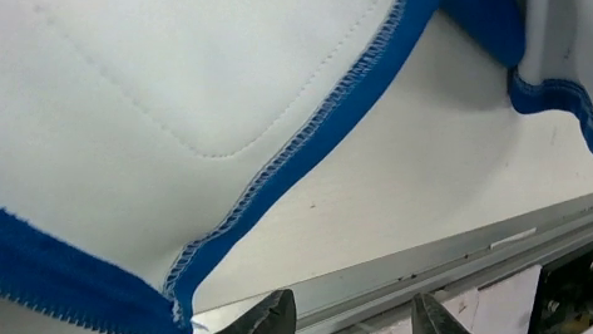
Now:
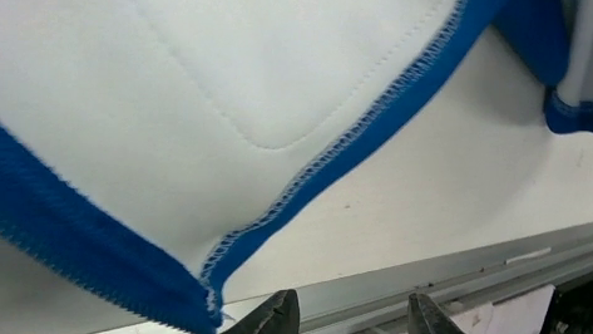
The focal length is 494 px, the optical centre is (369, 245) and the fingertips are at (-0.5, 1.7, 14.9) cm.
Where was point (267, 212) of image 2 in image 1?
[226, 219]
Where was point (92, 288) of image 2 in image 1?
[44, 309]
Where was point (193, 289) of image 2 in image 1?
[156, 301]
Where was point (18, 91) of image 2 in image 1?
out of view
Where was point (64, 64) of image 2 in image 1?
out of view
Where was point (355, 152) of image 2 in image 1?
[310, 152]
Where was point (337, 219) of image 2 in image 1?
[304, 219]
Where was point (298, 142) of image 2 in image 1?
[247, 148]
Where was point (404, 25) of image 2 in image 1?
[345, 22]
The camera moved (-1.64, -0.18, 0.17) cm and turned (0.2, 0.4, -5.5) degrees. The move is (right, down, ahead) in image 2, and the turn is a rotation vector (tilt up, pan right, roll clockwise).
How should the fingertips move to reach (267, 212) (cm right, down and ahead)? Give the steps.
In image 1: (226, 219)
Lens distortion: small
Corrected for the turn = (226, 219) rotated by (-0.2, -0.4, 5.5) degrees = (225, 207)
Shift in x = 225 - 267 = -42 px
Pixels from centre = 225 - 369 = -144 px
Depth = (focal length * move right - pixels from centre * move ahead) / shift = (494 * (-1.64) - (-144) * 0.17) / (-42) = (-810.16 - (-24.48)) / (-42) = -785.68 / (-42) = 18.7 cm
Right of the camera = (x - centre x) * depth / focal length = (267 - 369) * 18.7 / 494 = -3.9 cm
Down from the camera = (y - centre y) * depth / focal length = (212 - 245) * 18.7 / 494 = -1.2 cm
Offset = (right, down, depth) - fingertips = (-3.9, -1.2, 18.7) - (-0.5, 1.7, 14.9) = (-3.4, -2.9, 3.8) cm
If I closed now, would that point be between the fingertips? no
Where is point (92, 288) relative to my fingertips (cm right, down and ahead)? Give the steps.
In image 1: (44, 309)
Lens distortion: small
Corrected for the turn = (44, 309) rotated by (-0.2, -0.4, 5.5) degrees = (34, 279)
Shift in x = 34 - 92 = -58 px
Pixels from centre = 34 - 369 = -335 px
Depth = (focal length * move right - pixels from centre * move ahead) / shift = (494 * (-1.64) - (-335) * 0.17) / (-58) = (-810.16 - (-56.95)) / (-58) = -753.21 / (-58) = 13.0 cm
Right of the camera = (x - centre x) * depth / focal length = (92 - 369) * 13.0 / 494 = -7.3 cm
Down from the camera = (y - centre y) * depth / focal length = (288 - 245) * 13.0 / 494 = 1.1 cm
Offset = (right, down, depth) - fingertips = (-7.3, 1.1, 13.0) - (-0.5, 1.7, 14.9) = (-6.8, -0.6, -1.9) cm
If I closed now, would that point be between the fingertips? no
